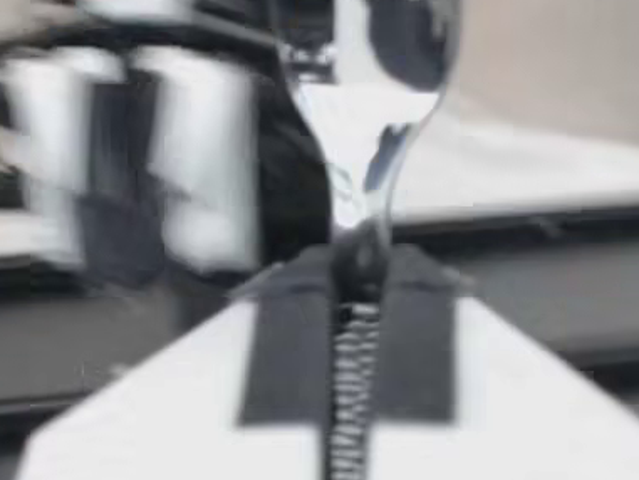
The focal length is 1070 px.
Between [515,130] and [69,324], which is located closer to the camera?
[69,324]

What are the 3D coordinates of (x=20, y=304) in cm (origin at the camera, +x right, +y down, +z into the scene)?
(-21.0, 4.6, 75.7)

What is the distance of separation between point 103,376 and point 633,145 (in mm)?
518

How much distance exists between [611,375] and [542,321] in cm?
5.8

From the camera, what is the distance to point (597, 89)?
36.18 inches

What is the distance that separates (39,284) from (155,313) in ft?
0.42

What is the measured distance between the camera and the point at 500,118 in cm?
91.8

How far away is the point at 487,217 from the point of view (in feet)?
2.56

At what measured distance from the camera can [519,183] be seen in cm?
81.6

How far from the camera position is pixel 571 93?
92.7 cm

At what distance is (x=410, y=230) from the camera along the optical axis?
0.78 m

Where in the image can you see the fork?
[363, 37]

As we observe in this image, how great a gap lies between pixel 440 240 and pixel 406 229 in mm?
29

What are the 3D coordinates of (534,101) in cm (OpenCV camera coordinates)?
(18.8, -12.1, 93.8)

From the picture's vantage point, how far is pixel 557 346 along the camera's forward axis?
0.64 metres

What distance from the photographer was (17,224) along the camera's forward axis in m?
0.83
